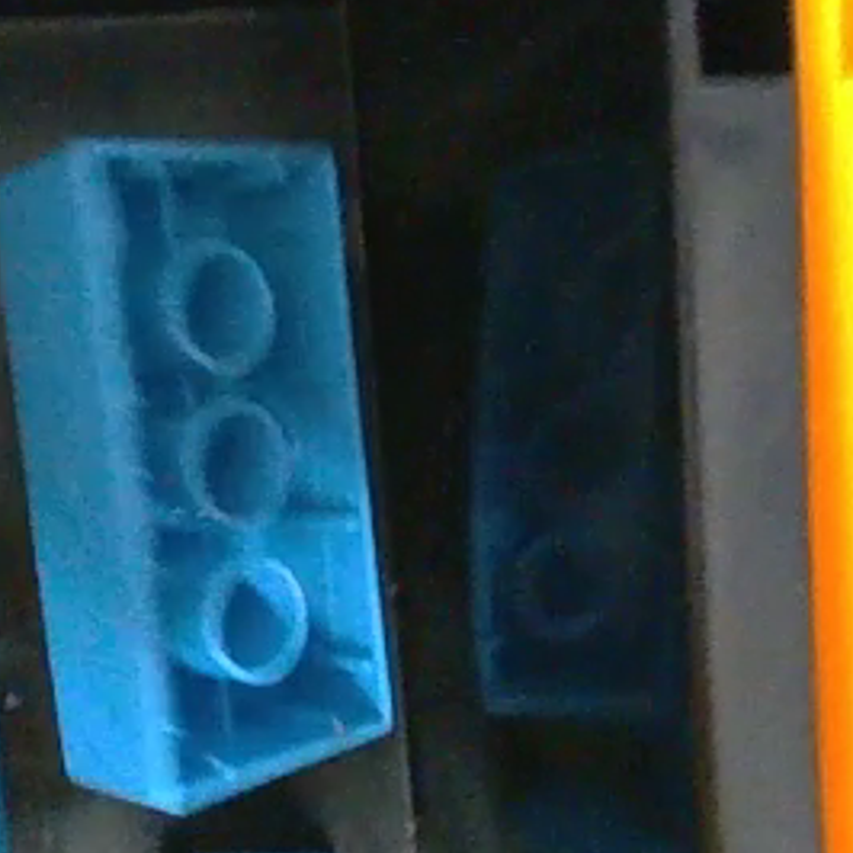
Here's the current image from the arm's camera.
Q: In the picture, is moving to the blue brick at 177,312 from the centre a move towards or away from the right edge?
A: Away from.
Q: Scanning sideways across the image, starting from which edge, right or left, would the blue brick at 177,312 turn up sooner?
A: Left.
